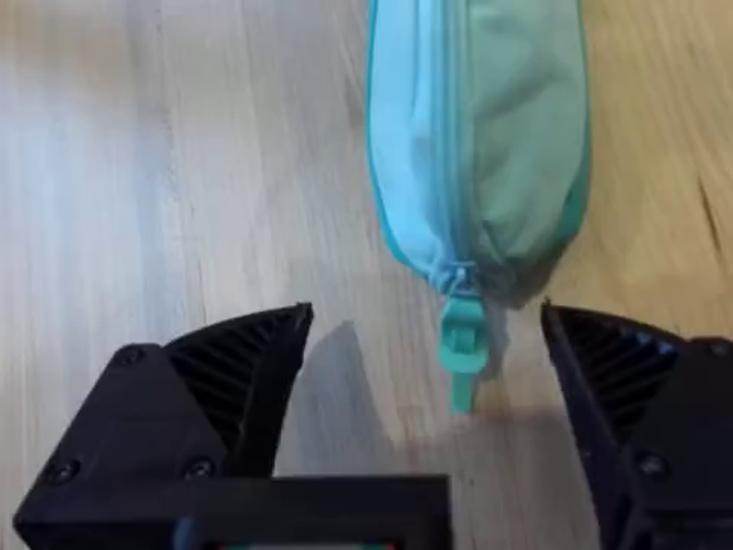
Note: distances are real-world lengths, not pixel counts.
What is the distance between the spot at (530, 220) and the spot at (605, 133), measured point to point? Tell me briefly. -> About 3.1 inches, straight-line.
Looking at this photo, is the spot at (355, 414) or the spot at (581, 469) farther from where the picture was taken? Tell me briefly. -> The spot at (355, 414) lies farther out.
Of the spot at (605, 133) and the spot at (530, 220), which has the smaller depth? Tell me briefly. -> The spot at (530, 220), it seems.
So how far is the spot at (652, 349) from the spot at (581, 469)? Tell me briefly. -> 3.1 inches
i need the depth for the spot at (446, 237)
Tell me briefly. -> The depth is 6.6 inches.
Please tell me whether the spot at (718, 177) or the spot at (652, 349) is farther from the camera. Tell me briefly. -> Looks like the spot at (718, 177).
